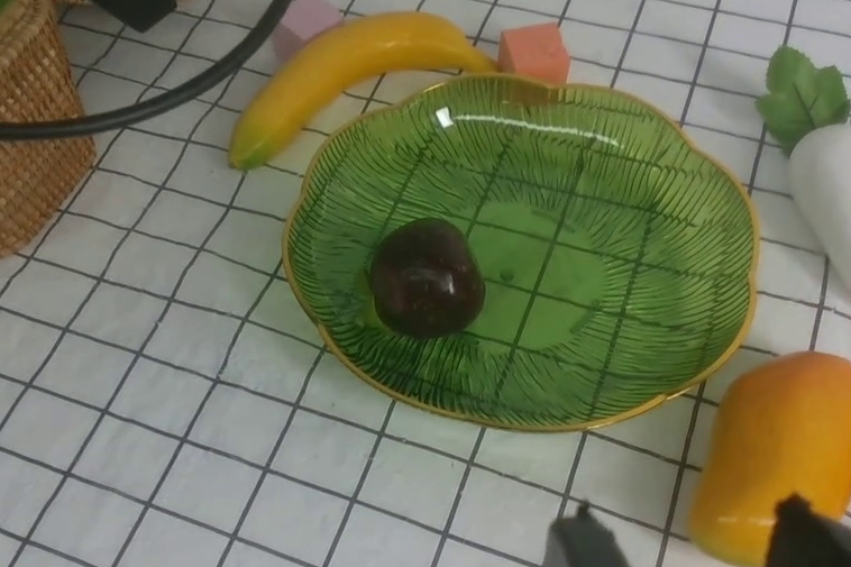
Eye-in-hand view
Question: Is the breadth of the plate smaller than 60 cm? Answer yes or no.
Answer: Yes.

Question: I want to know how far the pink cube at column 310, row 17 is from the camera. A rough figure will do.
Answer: 68 cm.

